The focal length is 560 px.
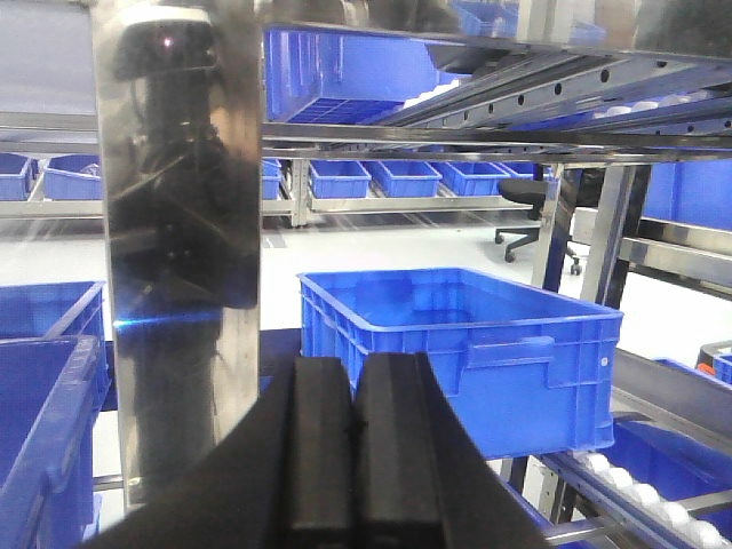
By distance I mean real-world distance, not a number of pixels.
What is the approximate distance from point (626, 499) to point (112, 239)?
25.65 inches

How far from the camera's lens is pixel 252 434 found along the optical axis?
9.0 cm

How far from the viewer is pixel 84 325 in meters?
0.610

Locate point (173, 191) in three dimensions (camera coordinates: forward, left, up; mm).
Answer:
(144, 46, 15)

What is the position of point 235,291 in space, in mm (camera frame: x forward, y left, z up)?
(155, 32, -12)

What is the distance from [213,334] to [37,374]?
42.1cm

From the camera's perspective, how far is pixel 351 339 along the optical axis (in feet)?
2.229

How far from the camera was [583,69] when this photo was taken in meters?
0.351

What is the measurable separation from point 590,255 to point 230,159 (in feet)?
3.393

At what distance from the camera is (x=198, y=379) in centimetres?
15.6

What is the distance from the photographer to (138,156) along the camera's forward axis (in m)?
0.140

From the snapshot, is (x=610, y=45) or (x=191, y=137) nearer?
(x=191, y=137)

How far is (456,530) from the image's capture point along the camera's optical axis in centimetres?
7.0

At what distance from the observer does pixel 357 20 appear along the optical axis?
153 millimetres

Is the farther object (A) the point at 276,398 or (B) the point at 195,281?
(B) the point at 195,281

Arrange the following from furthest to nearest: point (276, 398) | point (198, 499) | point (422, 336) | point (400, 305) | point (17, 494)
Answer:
1. point (400, 305)
2. point (422, 336)
3. point (17, 494)
4. point (276, 398)
5. point (198, 499)

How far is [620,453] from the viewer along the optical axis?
1075 mm

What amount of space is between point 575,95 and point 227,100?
1.008 feet

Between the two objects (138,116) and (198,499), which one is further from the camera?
(138,116)

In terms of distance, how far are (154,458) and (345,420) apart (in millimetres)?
85

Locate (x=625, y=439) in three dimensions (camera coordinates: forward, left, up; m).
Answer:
(1.063, -0.508, -0.357)

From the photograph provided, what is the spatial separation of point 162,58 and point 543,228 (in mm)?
1079

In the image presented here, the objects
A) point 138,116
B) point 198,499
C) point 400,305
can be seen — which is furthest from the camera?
point 400,305
